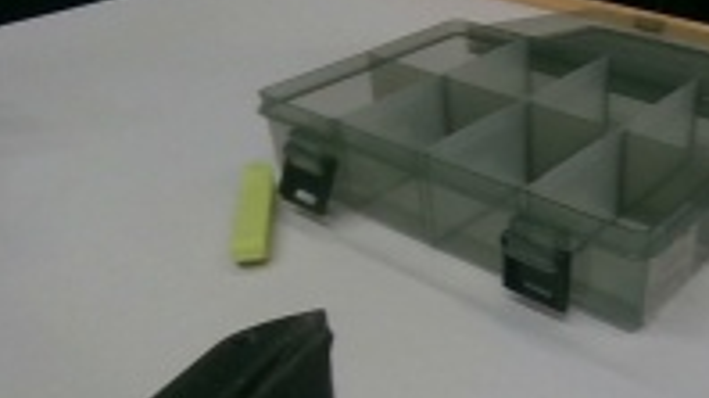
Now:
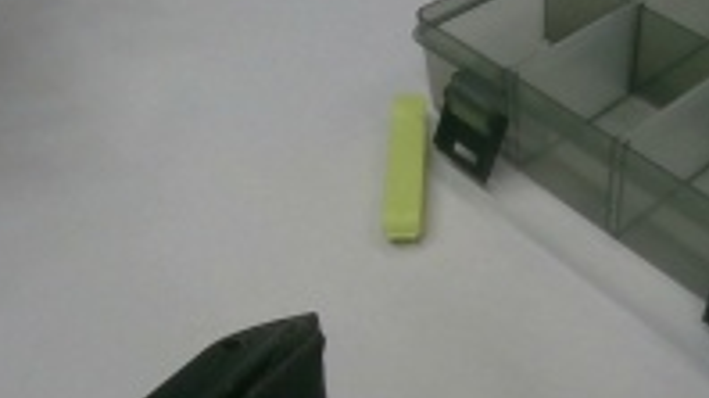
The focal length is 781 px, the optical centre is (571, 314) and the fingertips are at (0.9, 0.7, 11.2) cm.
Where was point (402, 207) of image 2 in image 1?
[247, 235]
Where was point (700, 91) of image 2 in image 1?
[489, 121]
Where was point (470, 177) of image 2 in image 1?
[312, 219]
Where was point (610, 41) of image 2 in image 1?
[423, 104]
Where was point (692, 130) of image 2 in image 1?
[492, 157]
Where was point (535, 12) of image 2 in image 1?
[366, 100]
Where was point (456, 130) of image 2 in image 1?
[295, 177]
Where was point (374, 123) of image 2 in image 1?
[228, 189]
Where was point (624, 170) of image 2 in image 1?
[429, 176]
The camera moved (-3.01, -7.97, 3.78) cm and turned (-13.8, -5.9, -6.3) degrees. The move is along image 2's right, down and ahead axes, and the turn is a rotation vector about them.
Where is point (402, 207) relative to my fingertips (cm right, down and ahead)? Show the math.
Match in image 1: (247, 235)
Lens distortion: small
With the camera's turn undone = (247, 235) rotated by (13.8, 5.9, 6.3) degrees = (343, 11)
Parallax in y = 11 − 207 = -196 px
Pixels from centre = 11 − 314 = -303 px
Depth = (focal length × move down − pixels from centre × move ahead) ÷ parallax = (781 × (-7.97) − (-303) × 3.78) ÷ (-196) = (-6224.57 − (-1145.34)) ÷ (-196) = -5079.23 ÷ (-196) = 25.9 cm
Right of the camera = (x − centre x) × depth ÷ focal length = (402 − 571) × 25.9 ÷ 781 = -5.6 cm
Down from the camera = (y − centre y) × depth ÷ focal length = (207 − 314) × 25.9 ÷ 781 = -3.5 cm
Offset = (right, down, depth) − fingertips = (-5.6, -3.5, 25.9) − (0.9, 0.7, 11.2) = (-6.5, -4.2, 14.7) cm
Between the fingers? no
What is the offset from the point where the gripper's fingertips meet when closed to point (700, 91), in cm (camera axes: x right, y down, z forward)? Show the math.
Match in image 1: (489, 121)
Lens distortion: small
With the camera's turn undone = (489, 121) rotated by (13.8, 5.9, 6.3) degrees = (601, -98)
Parallax in y = -98 − 91 = -189 px
Pixels from centre = -98 − 314 = -412 px
Depth = (focal length × move down − pixels from centre × move ahead) ÷ parallax = (781 × (-7.97) − (-412) × 3.78) ÷ (-189) = (-6224.57 − (-1557.36)) ÷ (-189) = -4667.21 ÷ (-189) = 24.7 cm
Right of the camera = (x − centre x) × depth ÷ focal length = (700 − 571) × 24.7 ÷ 781 = 4.1 cm
Down from the camera = (y − centre y) × depth ÷ focal length = (91 − 314) × 24.7 ÷ 781 = -7.1 cm
Offset = (right, down, depth) − fingertips = (4.1, -7.1, 24.7) − (0.9, 0.7, 11.2) = (3.2, -7.8, 13.5) cm
Between the fingers? no
